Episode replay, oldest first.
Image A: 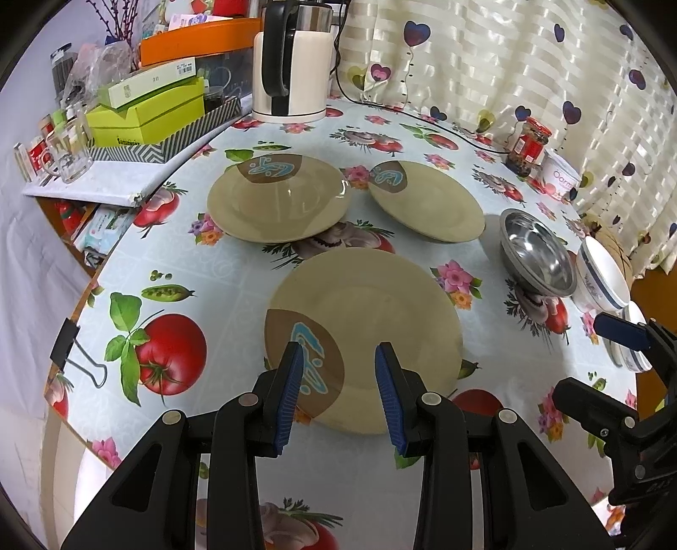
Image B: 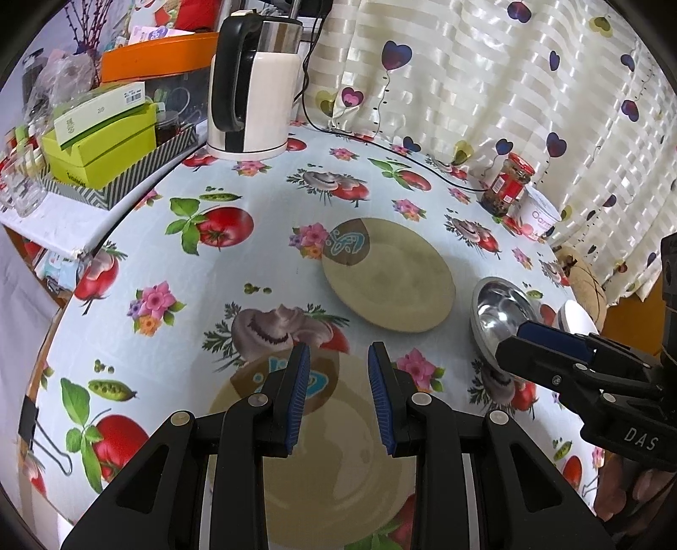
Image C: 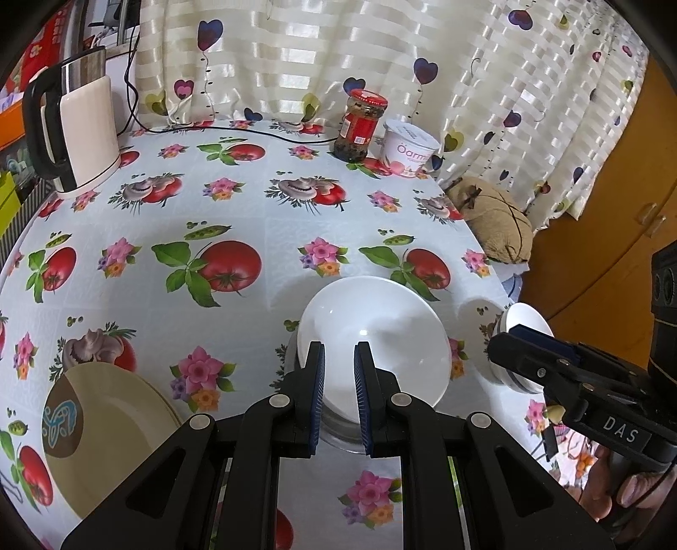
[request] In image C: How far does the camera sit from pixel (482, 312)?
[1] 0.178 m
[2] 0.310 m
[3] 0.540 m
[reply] 2
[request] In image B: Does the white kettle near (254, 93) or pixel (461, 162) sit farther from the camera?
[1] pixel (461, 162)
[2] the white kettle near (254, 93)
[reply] 1
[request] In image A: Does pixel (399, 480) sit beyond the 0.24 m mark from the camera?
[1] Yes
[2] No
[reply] 2
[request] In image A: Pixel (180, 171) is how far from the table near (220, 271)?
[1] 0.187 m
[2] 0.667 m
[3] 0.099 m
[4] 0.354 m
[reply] 1
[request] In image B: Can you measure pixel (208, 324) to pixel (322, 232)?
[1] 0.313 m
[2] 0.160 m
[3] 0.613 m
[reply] 2
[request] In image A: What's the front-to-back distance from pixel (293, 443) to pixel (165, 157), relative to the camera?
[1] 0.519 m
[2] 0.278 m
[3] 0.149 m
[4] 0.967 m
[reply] 3
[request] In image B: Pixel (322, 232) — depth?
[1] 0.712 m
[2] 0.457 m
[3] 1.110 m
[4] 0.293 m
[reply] 4
